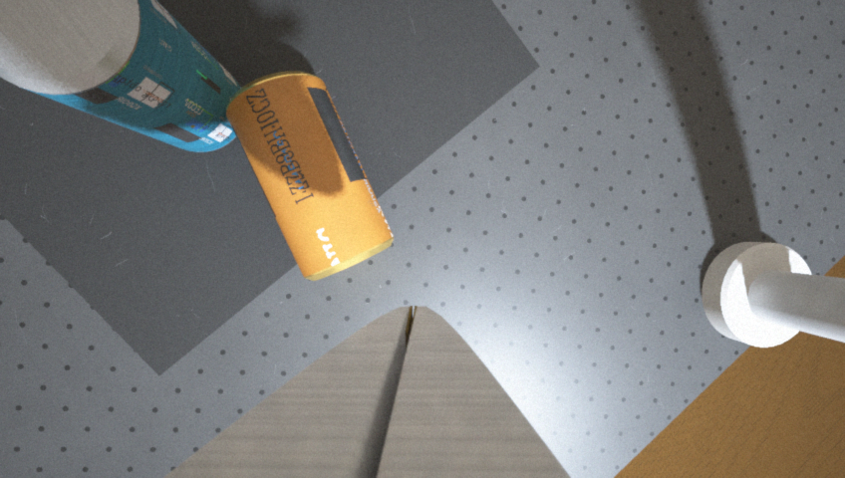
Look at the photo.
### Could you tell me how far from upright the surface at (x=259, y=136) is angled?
63°

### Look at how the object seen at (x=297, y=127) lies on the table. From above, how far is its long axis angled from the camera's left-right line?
66°

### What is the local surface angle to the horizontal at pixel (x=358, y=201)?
42°

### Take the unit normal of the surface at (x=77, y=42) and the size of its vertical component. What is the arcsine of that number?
90°

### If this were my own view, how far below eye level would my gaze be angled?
83°

